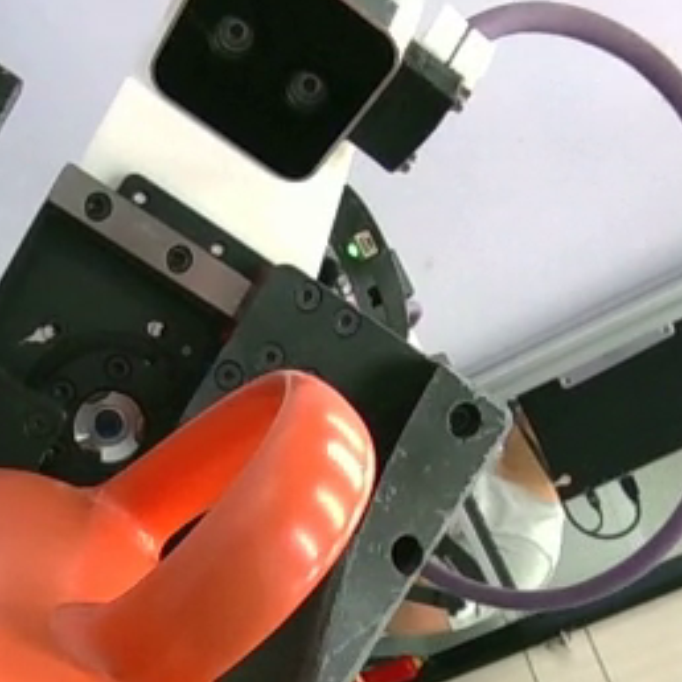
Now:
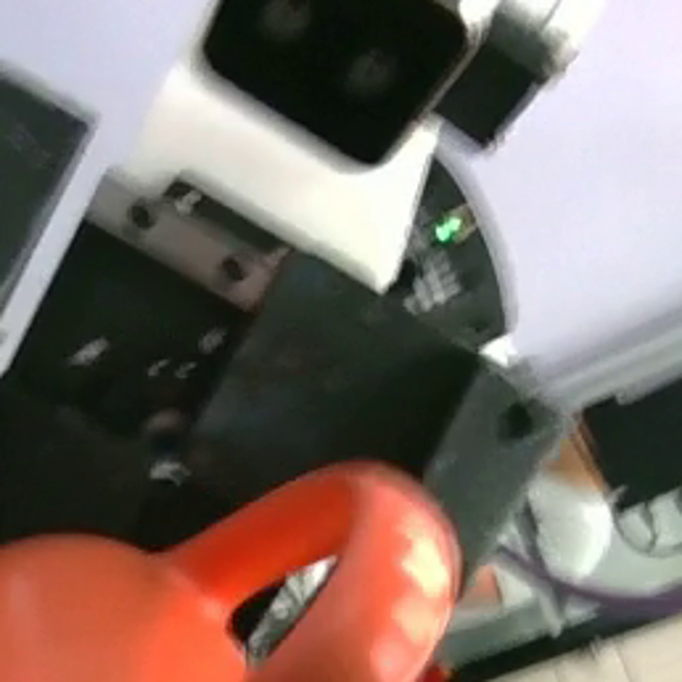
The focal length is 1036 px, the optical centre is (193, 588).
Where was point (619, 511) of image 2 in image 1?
[567, 496]
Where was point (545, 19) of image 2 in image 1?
moved
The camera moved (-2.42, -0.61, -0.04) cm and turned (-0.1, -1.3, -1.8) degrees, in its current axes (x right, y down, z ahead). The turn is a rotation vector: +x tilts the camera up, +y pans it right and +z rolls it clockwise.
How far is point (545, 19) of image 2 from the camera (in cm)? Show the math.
In image 1: it moved, so can't triangulate
Estimated depth ≈ 17.9 cm
